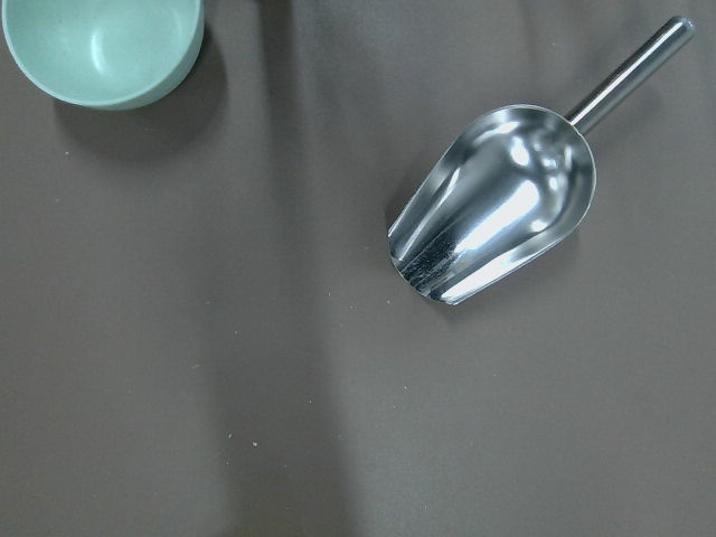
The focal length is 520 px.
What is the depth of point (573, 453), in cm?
37.5
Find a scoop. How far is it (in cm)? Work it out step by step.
Location: (493, 200)
Endpoints: (504, 106), (592, 195)
Span in the image = sqrt((592 - 504)^2 + (195 - 106)^2) = 125 px
Actual span: about 8.2 cm
Depth = focal length * actual span / span in the image = 520 * 8.2 / 125 = 34.1 cm
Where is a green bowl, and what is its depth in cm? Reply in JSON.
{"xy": [101, 46], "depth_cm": 38.9}
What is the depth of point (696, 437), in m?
0.371
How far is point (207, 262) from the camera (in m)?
0.389
